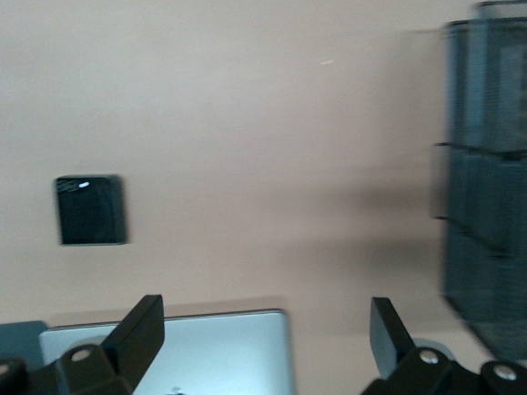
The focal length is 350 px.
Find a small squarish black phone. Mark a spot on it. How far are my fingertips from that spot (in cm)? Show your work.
Where the fingertips would meet: at (270, 306), depth ≈ 16.4 cm
Small squarish black phone: at (89, 210), depth ≈ 41.0 cm
Ahead = object depth − fingertip depth = 41.0 − 16.4 = 24.6 cm
Right of the fingertips ≈ -22.9 cm
Down from the fingertips ≈ -2.1 cm
Total distance = √(ahead² + right² + down²) = √(24.6² + (-22.9)² + (-2.1)²) = 33.7 cm
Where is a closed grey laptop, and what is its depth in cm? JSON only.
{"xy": [183, 350], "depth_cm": 44.0}
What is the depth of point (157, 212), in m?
0.42
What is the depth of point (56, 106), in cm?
40.2
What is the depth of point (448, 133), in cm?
40.9
